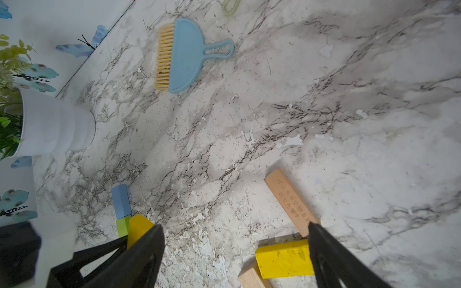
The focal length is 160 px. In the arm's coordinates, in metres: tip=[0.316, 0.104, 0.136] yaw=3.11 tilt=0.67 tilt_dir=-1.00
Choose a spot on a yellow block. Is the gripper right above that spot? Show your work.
Yellow block: at (284, 260)
Where the gripper would land: (271, 193)
Offset right in the picture ≈ 0.013 m
Offset up in the picture ≈ -0.073 m
Picture right, in the arm's axes = (cos(yaw), sin(yaw)) = (cos(3.11), sin(3.11)) = (-1.000, 0.032)
Picture up, in the arm's axes = (-sin(yaw), cos(yaw)) = (-0.032, -1.000)
Move = offset right × picture right + offset up × picture up = 0.013 × (-1.000, 0.032) + (-0.073) × (-0.032, -1.000) = (-0.011, 0.073) m
New position = tip + move = (0.316, 0.104) + (-0.011, 0.073) = (0.305, 0.177) m
Length of the move = √((-0.011)² + 0.073²) = 0.074 m
Lined up (within 0.02 m)? 0.074 ≥ 0.02, so no
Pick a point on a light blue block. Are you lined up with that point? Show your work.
Light blue block: at (122, 207)
Where the gripper would land: (271, 193)
Offset right in the picture ≈ -0.294 m
Offset up in the picture ≈ -0.053 m
Picture right, in the arm's axes = (cos(yaw), sin(yaw)) = (cos(3.11), sin(3.11)) = (-1.000, 0.032)
Picture up, in the arm's axes = (-sin(yaw), cos(yaw)) = (-0.032, -1.000)
Move = offset right × picture right + offset up × picture up = -0.294 × (-1.000, 0.032) + (-0.053) × (-0.032, -1.000) = (0.296, 0.044) m
New position = tip + move = (0.316, 0.104) + (0.296, 0.044) = (0.612, 0.148) m
Length of the move = √(0.296² + 0.044²) = 0.299 m
Lined up (within 0.02 m)? 0.299 ≥ 0.02, so no
